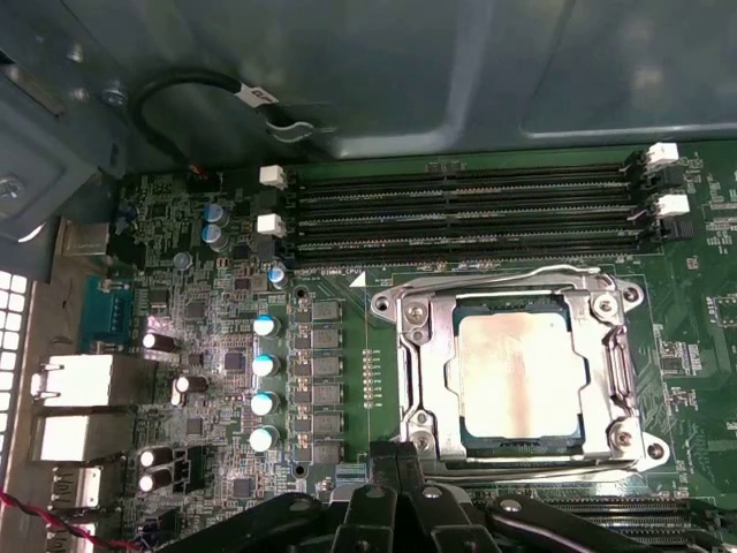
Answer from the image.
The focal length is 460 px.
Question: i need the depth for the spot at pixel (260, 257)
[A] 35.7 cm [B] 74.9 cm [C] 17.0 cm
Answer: C

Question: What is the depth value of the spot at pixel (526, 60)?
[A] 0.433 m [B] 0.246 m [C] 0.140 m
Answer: C

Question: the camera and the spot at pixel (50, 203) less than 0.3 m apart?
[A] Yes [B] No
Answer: A

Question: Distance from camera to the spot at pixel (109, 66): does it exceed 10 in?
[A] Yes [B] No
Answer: B

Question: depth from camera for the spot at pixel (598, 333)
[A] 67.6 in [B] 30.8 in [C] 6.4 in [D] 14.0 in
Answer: C

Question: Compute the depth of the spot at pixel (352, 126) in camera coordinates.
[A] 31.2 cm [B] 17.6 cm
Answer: B

